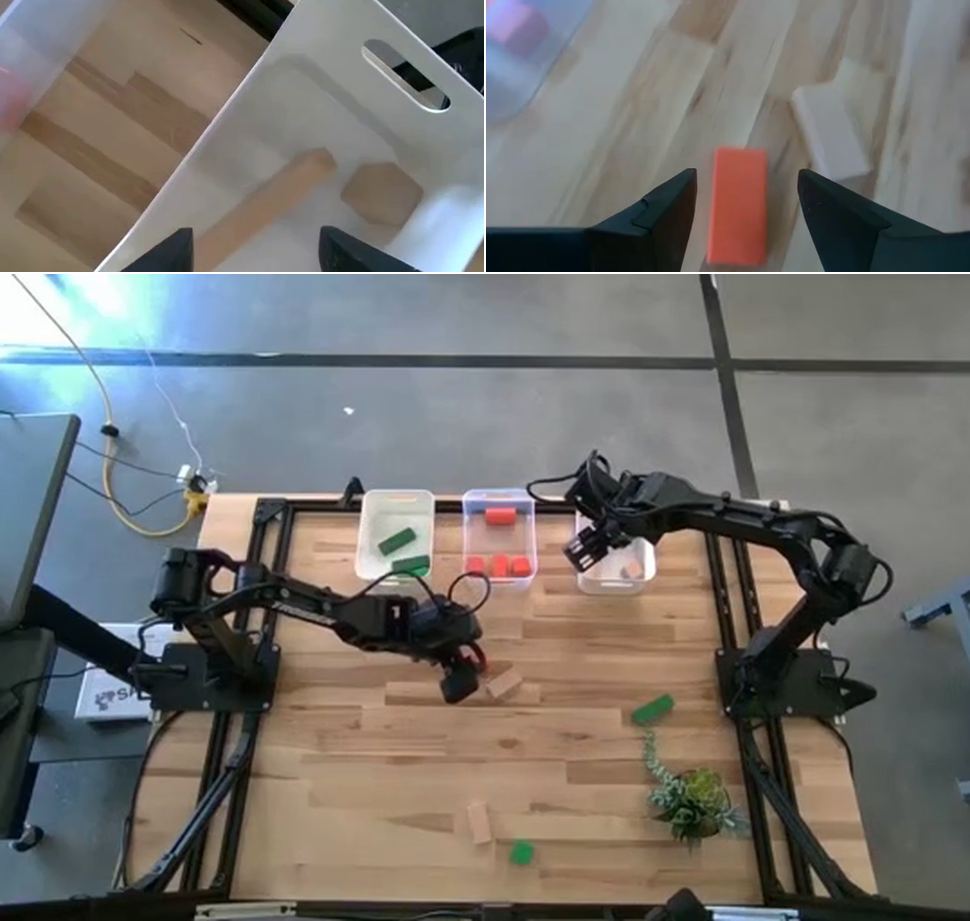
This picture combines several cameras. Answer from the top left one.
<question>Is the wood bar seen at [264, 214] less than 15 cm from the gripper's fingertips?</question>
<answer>Yes</answer>
